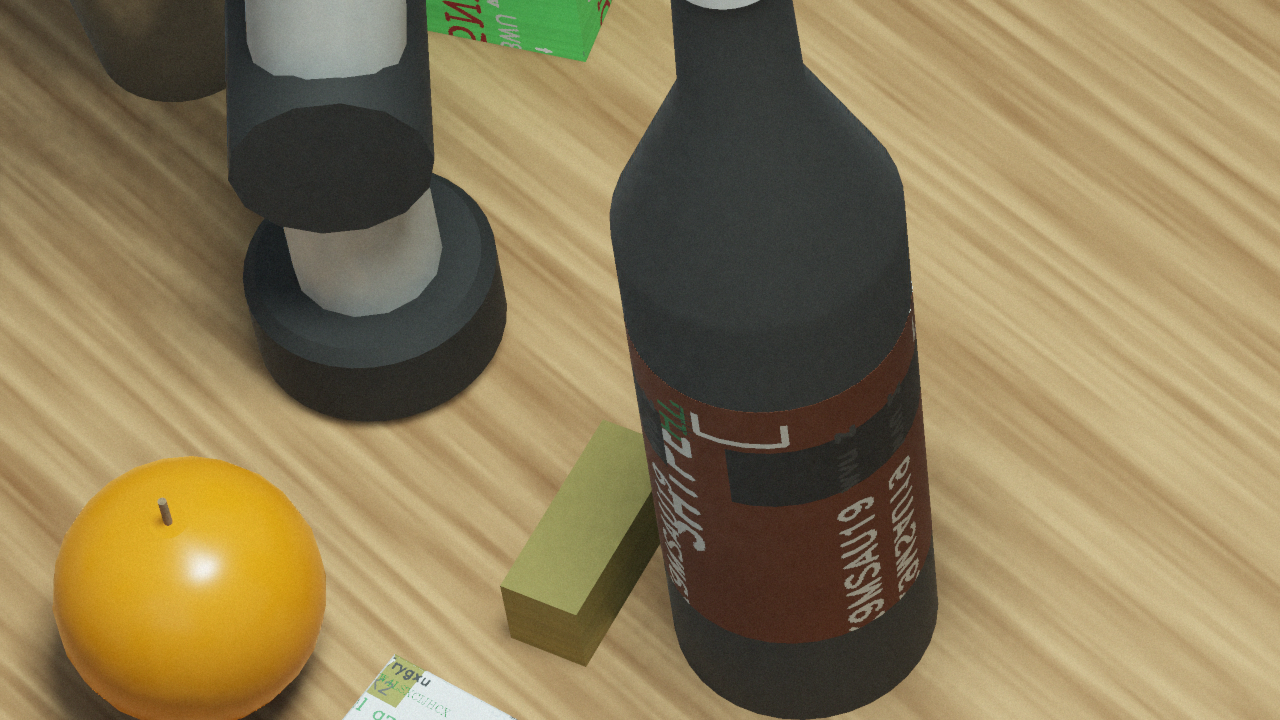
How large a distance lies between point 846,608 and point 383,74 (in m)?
0.195

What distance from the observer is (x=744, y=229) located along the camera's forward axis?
1.229 m

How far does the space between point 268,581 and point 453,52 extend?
245mm

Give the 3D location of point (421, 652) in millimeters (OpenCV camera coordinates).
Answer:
(-63, 84, 1419)

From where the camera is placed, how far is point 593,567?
1.398 m

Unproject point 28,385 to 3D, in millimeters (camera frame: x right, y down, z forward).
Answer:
(-184, 8, 1489)

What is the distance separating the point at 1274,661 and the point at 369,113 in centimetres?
29.7

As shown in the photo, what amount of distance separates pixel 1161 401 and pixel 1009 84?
0.129 metres

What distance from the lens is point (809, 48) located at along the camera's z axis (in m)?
1.537

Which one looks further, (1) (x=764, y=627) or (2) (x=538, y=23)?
(2) (x=538, y=23)

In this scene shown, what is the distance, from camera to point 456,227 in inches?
57.65

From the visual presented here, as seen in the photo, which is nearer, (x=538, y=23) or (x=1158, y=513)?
(x=1158, y=513)

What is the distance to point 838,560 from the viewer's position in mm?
1332

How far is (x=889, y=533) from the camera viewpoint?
4.390 ft

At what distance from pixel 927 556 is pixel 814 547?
0.061 meters

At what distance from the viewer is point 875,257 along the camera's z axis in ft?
4.097

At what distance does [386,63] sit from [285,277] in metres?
0.113

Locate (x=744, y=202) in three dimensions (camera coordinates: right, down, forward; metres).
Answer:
(0.026, -0.039, 1.225)

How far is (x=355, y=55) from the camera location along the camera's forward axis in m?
1.355

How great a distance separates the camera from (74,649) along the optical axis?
1378 millimetres
